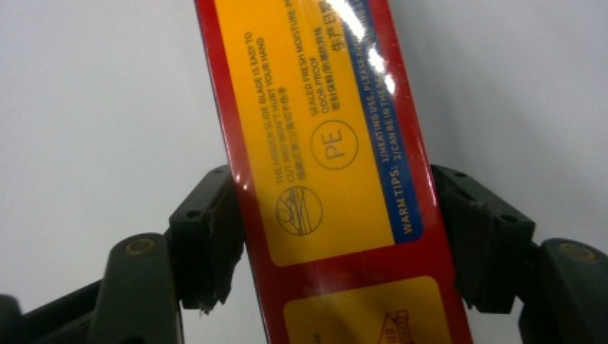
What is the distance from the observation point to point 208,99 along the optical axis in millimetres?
146

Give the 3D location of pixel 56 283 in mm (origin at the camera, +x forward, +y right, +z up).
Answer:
(154, -123, -56)

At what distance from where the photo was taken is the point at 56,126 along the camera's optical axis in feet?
0.51

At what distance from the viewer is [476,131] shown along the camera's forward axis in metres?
0.13

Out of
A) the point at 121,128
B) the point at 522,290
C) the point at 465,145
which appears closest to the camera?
the point at 522,290

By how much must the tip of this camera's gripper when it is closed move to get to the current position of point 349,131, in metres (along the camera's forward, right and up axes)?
(-0.033, 0.003, 0.017)

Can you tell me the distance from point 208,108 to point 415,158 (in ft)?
0.34

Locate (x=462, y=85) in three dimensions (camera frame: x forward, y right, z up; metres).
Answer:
(0.132, 0.068, 0.037)

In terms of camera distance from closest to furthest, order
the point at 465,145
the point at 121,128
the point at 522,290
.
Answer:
the point at 522,290 → the point at 465,145 → the point at 121,128

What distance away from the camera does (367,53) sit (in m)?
0.08

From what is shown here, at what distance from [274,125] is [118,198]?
0.11 metres

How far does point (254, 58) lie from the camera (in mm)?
83

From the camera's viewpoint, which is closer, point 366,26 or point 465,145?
point 366,26

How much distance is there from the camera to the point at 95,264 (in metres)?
0.15

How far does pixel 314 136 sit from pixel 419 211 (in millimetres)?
32

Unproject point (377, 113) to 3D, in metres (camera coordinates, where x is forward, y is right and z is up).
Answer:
(0.079, 0.019, 0.015)

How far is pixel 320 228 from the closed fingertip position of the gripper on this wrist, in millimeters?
34

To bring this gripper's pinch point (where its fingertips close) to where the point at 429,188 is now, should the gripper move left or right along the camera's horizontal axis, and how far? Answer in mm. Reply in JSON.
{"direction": "right", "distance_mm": 23}

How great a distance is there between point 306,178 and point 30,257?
16.3cm

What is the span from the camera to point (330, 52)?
0.08 metres

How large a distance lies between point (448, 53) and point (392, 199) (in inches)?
3.49

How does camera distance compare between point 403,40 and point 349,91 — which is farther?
point 403,40

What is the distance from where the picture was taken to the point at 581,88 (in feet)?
0.41

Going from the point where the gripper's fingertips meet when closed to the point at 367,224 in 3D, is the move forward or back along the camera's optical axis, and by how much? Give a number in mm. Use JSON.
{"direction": "back", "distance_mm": 34}

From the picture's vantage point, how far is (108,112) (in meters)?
0.15

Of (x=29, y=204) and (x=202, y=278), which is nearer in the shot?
(x=202, y=278)
